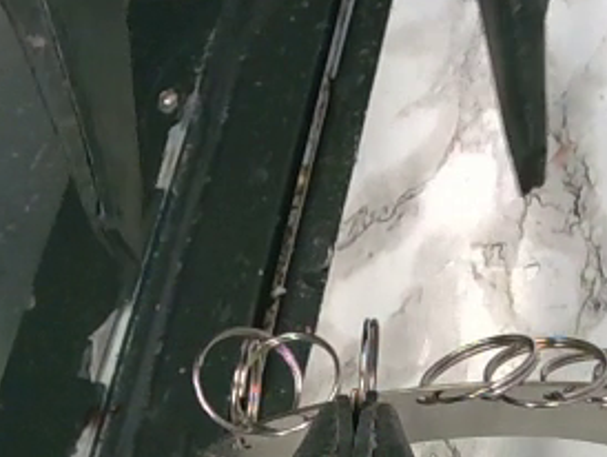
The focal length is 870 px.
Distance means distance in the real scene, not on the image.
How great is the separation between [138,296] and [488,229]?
0.530ft

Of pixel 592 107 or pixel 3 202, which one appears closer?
pixel 592 107

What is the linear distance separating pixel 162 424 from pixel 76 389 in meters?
0.05

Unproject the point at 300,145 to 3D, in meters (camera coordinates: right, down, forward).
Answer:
(-0.001, -0.037, 0.407)

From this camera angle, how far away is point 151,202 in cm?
42.1

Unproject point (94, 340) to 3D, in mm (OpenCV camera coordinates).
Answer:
(-93, 51, 399)

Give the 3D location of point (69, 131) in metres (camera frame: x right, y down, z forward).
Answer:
(-0.038, -0.016, 0.150)

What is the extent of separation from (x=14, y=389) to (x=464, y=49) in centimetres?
25.4

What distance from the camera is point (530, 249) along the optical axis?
0.33 meters

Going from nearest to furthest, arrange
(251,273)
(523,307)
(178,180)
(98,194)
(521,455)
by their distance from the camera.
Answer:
(98,194), (521,455), (523,307), (251,273), (178,180)

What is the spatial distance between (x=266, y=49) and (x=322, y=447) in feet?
1.12

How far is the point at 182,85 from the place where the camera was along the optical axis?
1.476ft

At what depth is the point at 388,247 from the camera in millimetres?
358

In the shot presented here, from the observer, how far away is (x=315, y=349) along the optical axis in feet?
1.15

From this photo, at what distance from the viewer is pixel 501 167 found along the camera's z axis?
1.157 feet

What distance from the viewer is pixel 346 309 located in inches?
13.92

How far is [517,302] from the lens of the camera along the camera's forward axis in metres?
0.32

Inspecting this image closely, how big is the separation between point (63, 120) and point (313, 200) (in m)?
0.24

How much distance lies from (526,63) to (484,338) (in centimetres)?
18.2

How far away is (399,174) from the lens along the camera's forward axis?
0.37 m

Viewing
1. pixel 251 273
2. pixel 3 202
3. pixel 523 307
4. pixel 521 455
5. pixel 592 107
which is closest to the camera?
pixel 521 455

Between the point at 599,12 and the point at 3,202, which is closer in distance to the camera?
the point at 599,12

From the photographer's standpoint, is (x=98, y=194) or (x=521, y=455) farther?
(x=521, y=455)
